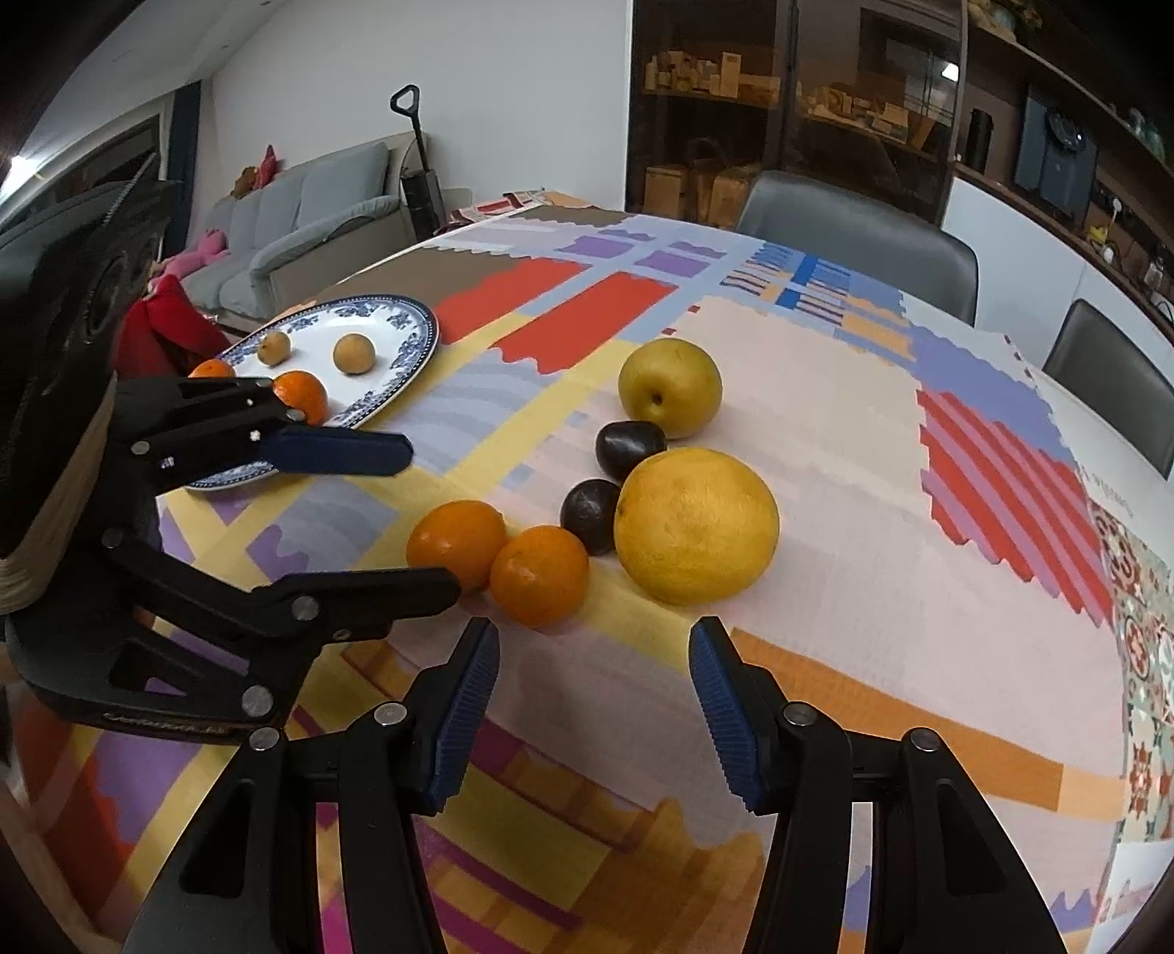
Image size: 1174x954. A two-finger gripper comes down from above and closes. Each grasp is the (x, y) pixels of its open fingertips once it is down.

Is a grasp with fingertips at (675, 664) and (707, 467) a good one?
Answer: Yes

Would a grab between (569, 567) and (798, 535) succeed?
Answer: Yes

